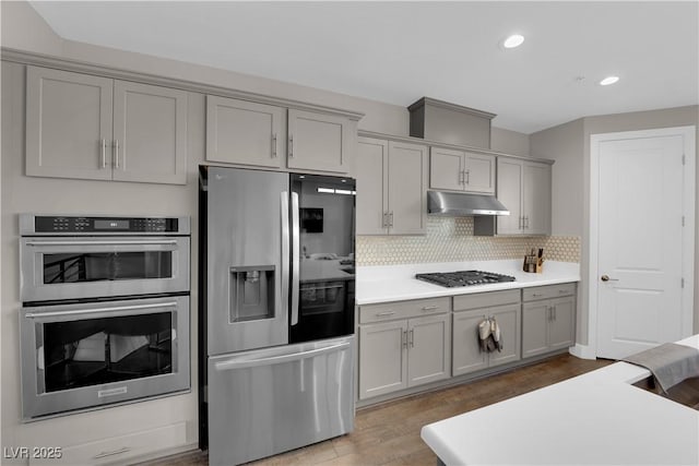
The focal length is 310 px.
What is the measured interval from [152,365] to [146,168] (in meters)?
1.14

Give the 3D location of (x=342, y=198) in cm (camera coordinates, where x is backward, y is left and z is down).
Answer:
(-212, 5, -24)

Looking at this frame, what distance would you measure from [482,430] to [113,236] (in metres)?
1.92

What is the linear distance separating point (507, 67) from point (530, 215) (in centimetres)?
186

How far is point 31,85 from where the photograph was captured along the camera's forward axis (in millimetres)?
1552

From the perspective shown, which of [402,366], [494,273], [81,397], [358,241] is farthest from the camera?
[494,273]

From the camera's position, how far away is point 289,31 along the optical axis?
6.67 ft

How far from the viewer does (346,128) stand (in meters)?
2.29

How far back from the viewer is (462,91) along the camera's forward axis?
288 centimetres

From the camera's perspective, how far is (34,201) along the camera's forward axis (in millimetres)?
1584

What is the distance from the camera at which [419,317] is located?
102 inches

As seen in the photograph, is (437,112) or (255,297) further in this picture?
(437,112)

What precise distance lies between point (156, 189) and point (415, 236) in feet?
7.47

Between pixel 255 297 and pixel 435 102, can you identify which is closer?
pixel 255 297

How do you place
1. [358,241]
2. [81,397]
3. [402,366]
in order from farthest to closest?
[358,241]
[402,366]
[81,397]

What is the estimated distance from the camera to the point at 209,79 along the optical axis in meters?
2.45

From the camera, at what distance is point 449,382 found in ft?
9.37

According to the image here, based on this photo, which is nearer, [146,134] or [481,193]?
[146,134]

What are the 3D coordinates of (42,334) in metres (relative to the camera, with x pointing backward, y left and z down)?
(-1.57, 1.56, 0.51)

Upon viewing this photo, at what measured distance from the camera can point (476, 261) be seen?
370 centimetres

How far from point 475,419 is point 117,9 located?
2693 mm

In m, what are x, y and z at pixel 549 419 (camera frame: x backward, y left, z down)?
(-0.82, -0.53, 0.49)

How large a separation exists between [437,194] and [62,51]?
3040 mm
